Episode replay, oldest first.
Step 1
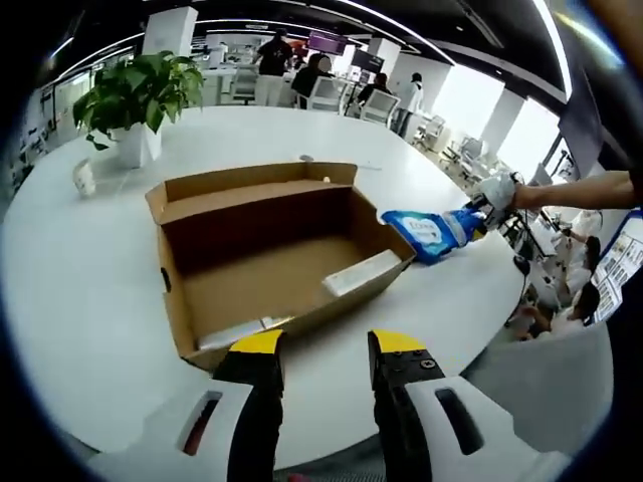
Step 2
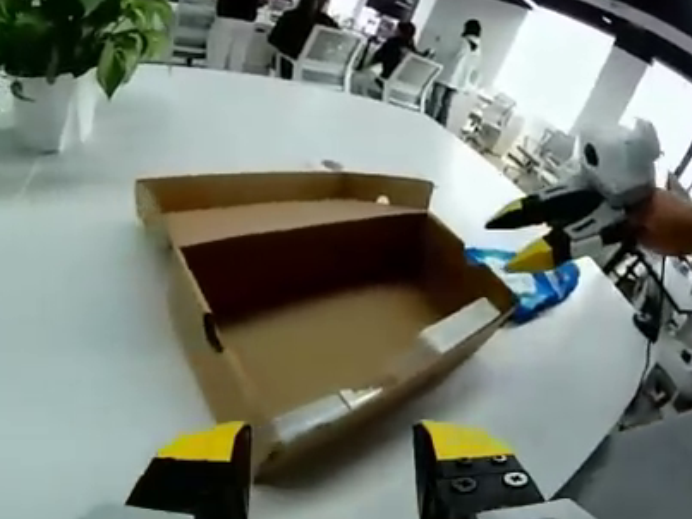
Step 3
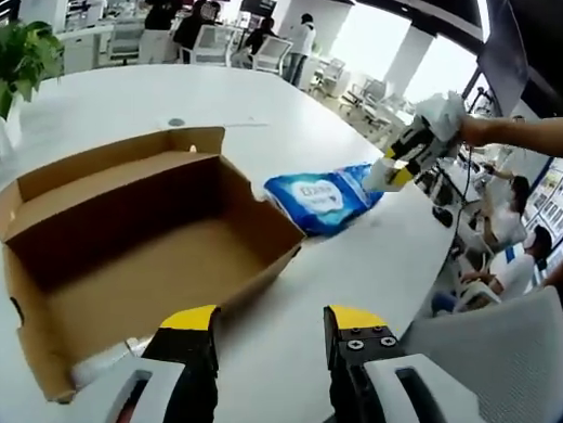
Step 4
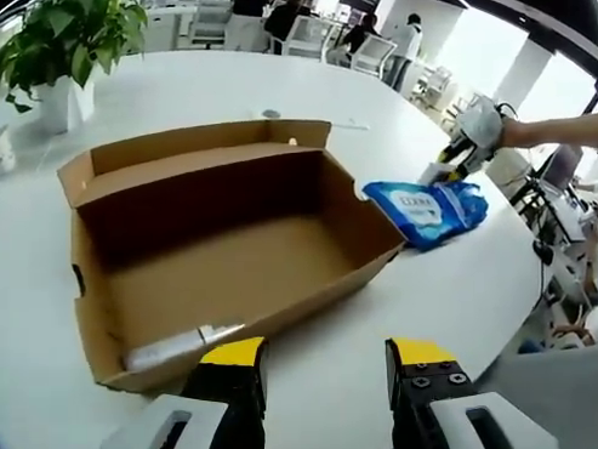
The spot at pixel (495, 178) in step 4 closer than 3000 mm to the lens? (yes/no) yes
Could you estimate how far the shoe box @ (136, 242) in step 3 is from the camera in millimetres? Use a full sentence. The shoe box @ (136, 242) in step 3 sits 245 mm from the camera.
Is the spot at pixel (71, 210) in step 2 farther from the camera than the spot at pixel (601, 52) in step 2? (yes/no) no
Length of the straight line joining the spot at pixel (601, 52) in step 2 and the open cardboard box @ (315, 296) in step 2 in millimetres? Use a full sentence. The spot at pixel (601, 52) in step 2 and the open cardboard box @ (315, 296) in step 2 are 5824 mm apart.
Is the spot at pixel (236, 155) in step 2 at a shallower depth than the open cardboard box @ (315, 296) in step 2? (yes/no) no
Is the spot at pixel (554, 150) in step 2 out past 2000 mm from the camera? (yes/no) yes
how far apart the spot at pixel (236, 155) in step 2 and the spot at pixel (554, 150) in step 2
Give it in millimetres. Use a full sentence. The estimated distance from the spot at pixel (554, 150) in step 2 to the spot at pixel (236, 155) in step 2 is 4537 mm.
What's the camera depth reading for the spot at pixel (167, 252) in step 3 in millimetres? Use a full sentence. From the look of it, the spot at pixel (167, 252) in step 3 is 255 mm from the camera.
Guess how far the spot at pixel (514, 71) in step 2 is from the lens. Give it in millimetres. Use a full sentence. Looking through the camera, the spot at pixel (514, 71) in step 2 is about 4647 mm away.
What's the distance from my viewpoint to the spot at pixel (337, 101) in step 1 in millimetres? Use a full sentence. The distance between the lens and the spot at pixel (337, 101) in step 1 is 2406 mm.
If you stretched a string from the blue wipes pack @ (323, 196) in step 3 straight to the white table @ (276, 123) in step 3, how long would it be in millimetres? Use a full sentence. The straight-line distance between the blue wipes pack @ (323, 196) in step 3 and the white table @ (276, 123) in step 3 is 335 mm.
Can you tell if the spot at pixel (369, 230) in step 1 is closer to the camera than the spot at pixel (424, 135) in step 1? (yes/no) yes
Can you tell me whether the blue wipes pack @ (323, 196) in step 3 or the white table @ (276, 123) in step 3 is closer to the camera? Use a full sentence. Of the blue wipes pack @ (323, 196) in step 3 and the white table @ (276, 123) in step 3, the shallower in depth is the blue wipes pack.
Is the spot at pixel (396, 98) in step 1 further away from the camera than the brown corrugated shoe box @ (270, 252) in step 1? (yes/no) yes
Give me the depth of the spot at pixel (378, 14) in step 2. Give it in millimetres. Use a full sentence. The camera's distance to the spot at pixel (378, 14) in step 2 comes out to 3382 mm.
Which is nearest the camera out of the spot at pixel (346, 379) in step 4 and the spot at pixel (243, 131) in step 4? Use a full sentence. Of the spot at pixel (346, 379) in step 4 and the spot at pixel (243, 131) in step 4, the shallower in depth is the spot at pixel (346, 379) in step 4.
